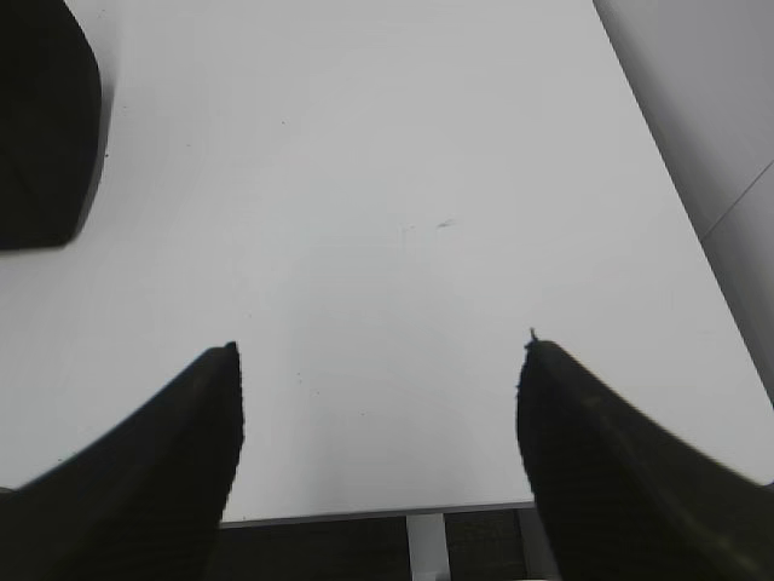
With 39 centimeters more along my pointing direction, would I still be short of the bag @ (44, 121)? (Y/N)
N
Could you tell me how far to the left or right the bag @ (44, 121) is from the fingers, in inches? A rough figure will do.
Just about 7 inches to the left.
